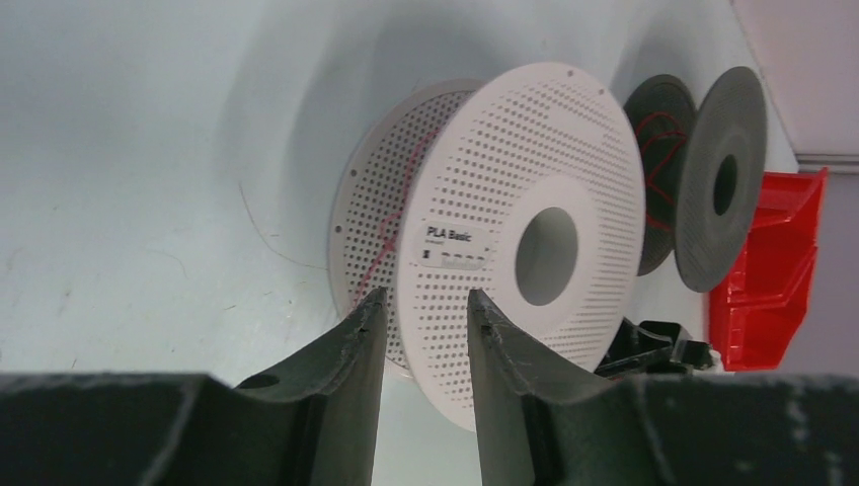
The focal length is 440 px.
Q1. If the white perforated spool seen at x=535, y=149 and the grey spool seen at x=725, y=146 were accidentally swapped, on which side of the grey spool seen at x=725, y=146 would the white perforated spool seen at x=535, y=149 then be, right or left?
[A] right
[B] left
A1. A

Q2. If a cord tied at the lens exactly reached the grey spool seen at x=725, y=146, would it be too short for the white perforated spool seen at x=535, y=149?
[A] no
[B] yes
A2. A

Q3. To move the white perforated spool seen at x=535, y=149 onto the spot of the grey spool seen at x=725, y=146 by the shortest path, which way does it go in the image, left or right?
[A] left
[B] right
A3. B

